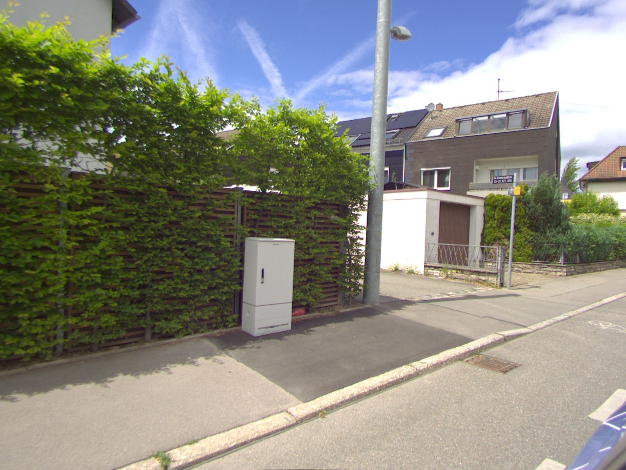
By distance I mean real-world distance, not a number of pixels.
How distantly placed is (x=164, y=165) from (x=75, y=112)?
120 cm

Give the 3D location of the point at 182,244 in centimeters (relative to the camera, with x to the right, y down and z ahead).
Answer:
(-157, 12, 464)

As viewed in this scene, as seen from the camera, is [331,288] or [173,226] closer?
[173,226]

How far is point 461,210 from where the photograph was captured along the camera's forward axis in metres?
14.2

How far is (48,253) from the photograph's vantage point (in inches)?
144

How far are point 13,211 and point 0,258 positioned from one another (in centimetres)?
43

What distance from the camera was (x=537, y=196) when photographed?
1406 centimetres

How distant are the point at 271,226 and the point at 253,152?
1063 mm

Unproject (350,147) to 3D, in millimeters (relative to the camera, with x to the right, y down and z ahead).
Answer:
(607, -1371, 6328)

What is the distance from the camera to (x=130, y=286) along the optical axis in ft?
14.2

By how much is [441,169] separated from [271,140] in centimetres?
2114

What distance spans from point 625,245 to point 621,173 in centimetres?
2885

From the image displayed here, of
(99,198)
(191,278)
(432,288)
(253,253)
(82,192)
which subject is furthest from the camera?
(432,288)

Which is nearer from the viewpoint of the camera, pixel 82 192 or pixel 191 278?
pixel 82 192

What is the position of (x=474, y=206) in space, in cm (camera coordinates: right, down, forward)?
(599, -100, 1459)

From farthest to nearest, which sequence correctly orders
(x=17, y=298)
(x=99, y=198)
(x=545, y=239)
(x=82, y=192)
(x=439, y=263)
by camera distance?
(x=545, y=239) > (x=439, y=263) > (x=99, y=198) > (x=82, y=192) > (x=17, y=298)

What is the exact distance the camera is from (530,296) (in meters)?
9.15

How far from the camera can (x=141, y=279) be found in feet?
14.1

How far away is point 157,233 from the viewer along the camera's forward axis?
4.40m

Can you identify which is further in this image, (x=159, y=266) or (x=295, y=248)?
(x=295, y=248)

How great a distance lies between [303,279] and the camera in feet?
20.0

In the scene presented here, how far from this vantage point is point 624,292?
33.9ft

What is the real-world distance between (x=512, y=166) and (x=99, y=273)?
24.1 meters
